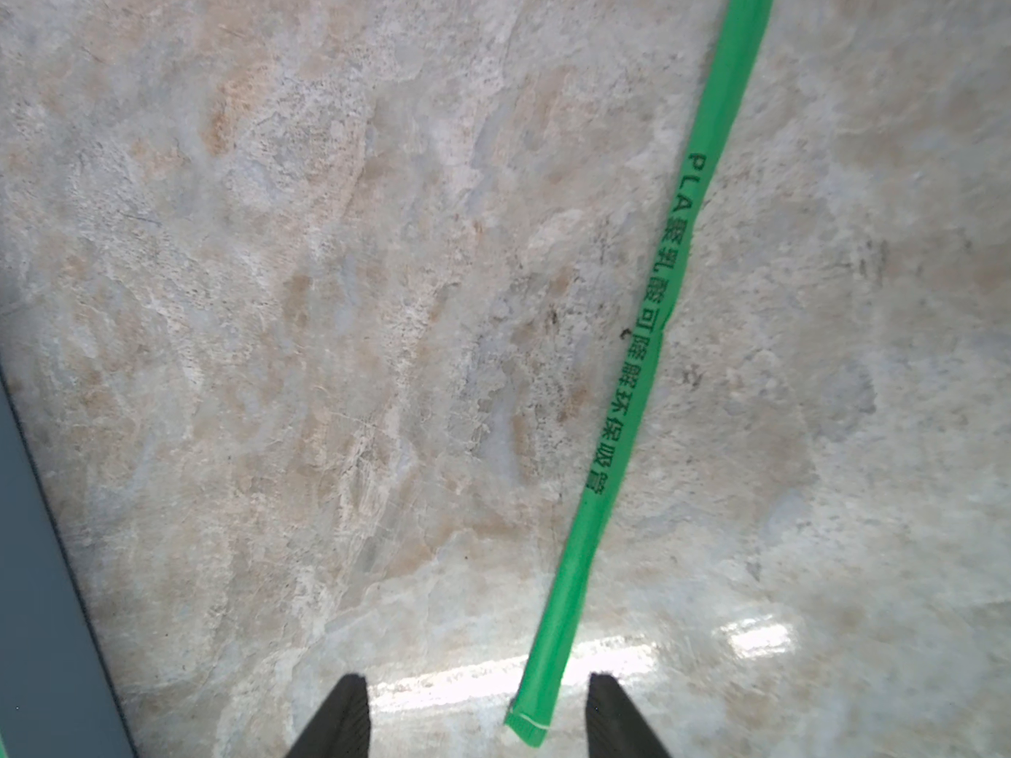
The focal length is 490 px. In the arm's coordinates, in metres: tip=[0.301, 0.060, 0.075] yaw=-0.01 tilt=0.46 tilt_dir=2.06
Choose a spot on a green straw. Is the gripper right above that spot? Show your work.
Green straw: at (627, 405)
Spot straight below the gripper: (537, 579)
Gap right in the image: about 0.025 m
Gap up in the image: about 0.053 m
Image right, in the arm's axes = (cos(yaw), sin(yaw)) = (cos(-0.01), sin(-0.01)) = (1.000, -0.010)
Image up, in the arm's axes = (-sin(yaw), cos(yaw)) = (0.010, 1.000)
Move = gap right * image right + gap up * image up = 0.025 * (1.000, -0.010) + 0.053 * (0.010, 1.000) = (0.026, 0.053) m
Goal = tip + move = (0.301, 0.060) + (0.026, 0.053) = (0.327, 0.113) m
Length of the move = sqrt(0.026^2 + 0.053^2) = 0.059 m
Lined up (within 0.02 m)? 0.059 >= 0.02, so no
